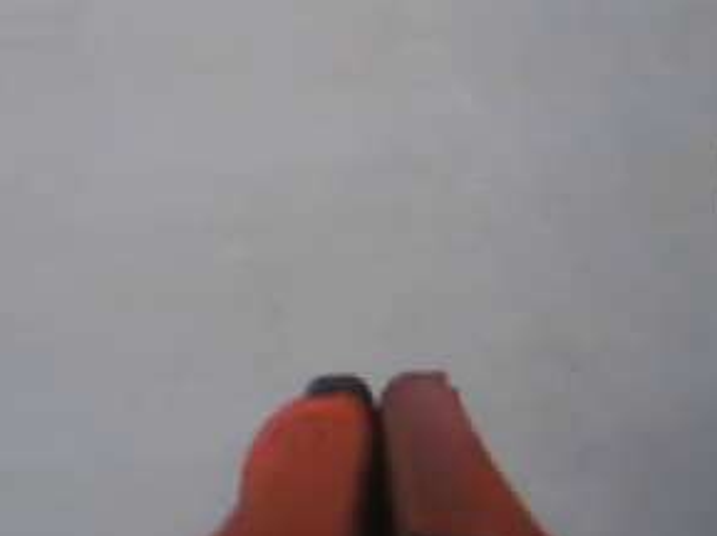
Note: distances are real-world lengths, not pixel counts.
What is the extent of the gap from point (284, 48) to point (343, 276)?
7.0 cm

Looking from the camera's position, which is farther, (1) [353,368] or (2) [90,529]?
(1) [353,368]

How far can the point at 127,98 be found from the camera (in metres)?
0.33

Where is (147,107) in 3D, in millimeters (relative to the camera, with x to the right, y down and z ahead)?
(-58, -44, 332)

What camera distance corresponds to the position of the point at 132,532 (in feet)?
0.98

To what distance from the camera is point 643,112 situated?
37.4cm

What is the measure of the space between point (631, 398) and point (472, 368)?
0.152 feet

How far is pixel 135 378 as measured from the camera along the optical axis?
0.31 meters

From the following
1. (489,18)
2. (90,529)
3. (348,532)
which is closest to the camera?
(348,532)

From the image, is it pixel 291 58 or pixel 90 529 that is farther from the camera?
pixel 291 58

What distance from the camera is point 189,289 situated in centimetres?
31.9

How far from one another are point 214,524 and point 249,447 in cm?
1.9

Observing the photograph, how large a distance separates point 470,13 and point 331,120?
6.1 cm

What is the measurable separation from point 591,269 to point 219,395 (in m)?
0.11

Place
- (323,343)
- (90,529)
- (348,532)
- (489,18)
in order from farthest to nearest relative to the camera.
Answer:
(489,18) > (323,343) > (90,529) > (348,532)

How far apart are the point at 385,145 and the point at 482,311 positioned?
5.4 cm

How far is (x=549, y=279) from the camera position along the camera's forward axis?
347 mm

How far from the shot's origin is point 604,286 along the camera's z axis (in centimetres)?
35.1

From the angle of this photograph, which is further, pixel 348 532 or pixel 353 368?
pixel 353 368

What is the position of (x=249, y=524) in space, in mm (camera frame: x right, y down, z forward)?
(-8, 18, 90)

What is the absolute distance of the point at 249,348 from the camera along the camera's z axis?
0.32 m

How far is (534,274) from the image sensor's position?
1.136ft

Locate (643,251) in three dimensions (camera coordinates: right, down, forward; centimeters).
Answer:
(8.3, -0.5, 35.8)
